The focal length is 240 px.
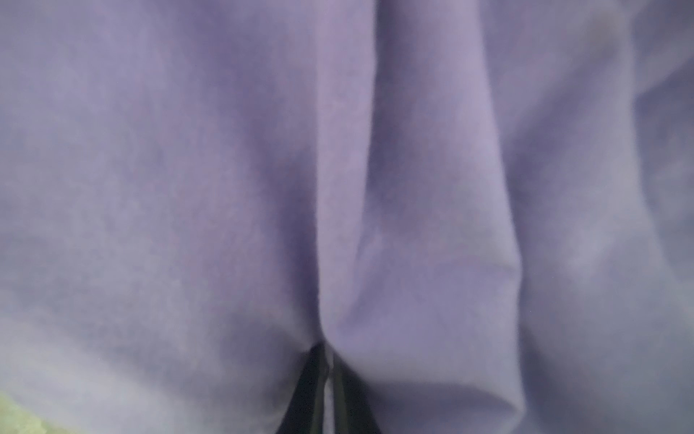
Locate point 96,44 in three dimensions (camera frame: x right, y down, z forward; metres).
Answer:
(-0.046, -0.032, 0.048)

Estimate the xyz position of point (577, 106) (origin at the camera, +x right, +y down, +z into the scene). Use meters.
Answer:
(0.051, -0.021, 0.050)

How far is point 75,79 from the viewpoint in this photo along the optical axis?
0.158 ft

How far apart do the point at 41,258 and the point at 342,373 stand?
7.7cm

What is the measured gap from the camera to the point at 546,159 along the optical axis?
2.11 inches

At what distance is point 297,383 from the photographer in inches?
2.62

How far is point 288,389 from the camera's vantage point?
0.073 meters

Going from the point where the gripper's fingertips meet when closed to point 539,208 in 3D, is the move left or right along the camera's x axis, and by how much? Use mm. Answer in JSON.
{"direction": "right", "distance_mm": 50}

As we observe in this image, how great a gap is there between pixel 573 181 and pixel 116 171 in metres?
0.100

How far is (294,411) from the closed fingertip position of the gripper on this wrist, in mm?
37

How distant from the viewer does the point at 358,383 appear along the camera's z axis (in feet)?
0.232

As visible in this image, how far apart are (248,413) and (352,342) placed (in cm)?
4.2

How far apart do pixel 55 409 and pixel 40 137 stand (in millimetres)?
75

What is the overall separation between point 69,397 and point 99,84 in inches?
3.17

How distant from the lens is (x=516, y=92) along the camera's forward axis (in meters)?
0.053

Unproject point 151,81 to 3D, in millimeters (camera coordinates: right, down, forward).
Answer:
(-37, -26, 51)

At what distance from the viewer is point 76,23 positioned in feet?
0.153

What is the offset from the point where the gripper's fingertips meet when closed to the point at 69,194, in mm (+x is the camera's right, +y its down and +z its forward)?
(-55, -55, -42)

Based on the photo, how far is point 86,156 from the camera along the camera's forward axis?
5.1 centimetres

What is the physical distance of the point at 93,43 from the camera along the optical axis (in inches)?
1.87

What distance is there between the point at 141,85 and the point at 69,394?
82mm
